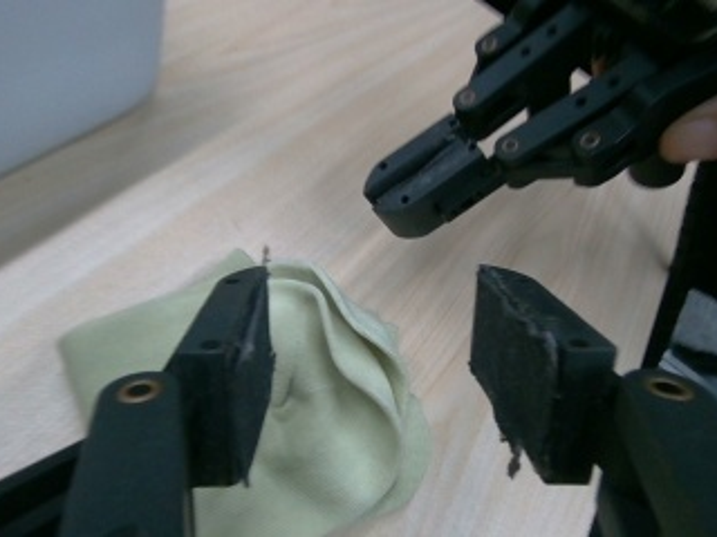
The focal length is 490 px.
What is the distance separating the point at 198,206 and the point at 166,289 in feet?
0.131

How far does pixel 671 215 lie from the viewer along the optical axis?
30.5 cm

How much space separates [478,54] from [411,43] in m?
0.170

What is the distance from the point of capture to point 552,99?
0.172m

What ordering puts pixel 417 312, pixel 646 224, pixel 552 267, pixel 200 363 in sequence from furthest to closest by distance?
pixel 646 224 → pixel 552 267 → pixel 417 312 → pixel 200 363

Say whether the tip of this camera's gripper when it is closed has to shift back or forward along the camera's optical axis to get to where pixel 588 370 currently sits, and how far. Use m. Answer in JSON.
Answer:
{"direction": "back", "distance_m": 0.042}

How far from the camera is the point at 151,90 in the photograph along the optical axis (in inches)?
7.96

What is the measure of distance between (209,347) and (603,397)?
58 mm

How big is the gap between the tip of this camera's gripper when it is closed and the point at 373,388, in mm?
44

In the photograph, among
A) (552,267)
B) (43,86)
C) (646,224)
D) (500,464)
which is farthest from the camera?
(646,224)

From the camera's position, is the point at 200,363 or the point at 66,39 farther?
the point at 66,39

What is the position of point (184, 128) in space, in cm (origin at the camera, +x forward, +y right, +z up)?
(21.0, -7.7, 6.2)

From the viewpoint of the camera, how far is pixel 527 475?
18.0cm

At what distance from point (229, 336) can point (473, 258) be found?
0.173m

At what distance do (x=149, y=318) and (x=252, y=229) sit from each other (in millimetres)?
58

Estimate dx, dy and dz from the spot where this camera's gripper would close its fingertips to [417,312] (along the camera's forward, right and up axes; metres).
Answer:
(0.088, 0.019, -0.011)

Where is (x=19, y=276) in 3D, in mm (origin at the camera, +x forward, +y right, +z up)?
(152, -111, -3)

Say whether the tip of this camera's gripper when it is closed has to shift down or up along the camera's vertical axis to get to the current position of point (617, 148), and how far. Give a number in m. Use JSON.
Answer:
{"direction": "up", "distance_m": 0.041}

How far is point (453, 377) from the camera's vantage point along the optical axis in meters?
0.191

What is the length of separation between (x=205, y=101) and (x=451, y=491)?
195mm

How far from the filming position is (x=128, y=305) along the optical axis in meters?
0.160

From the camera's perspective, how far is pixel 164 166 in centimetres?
19.6

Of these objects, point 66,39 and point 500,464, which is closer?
point 66,39

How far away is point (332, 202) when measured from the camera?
218 millimetres

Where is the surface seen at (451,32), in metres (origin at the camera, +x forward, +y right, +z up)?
(0.350, 0.066, 0.170)

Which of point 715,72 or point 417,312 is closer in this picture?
point 715,72

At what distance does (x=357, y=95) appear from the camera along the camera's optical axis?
26.9 centimetres
